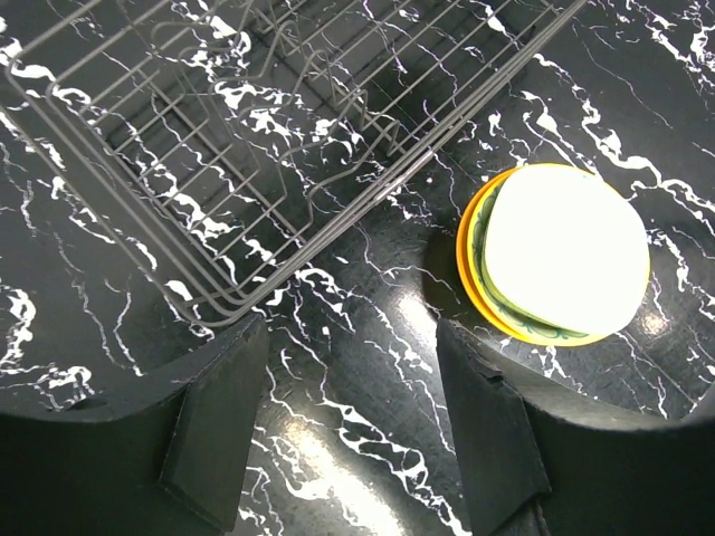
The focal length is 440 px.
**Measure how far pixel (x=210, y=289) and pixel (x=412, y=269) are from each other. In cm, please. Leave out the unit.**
16.6

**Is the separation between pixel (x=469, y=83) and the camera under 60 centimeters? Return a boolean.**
true

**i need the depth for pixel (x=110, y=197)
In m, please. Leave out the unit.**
0.361

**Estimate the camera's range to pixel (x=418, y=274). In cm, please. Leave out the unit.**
36.3

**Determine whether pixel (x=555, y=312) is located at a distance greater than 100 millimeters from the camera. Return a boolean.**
true

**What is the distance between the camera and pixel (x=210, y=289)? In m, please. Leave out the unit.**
0.353

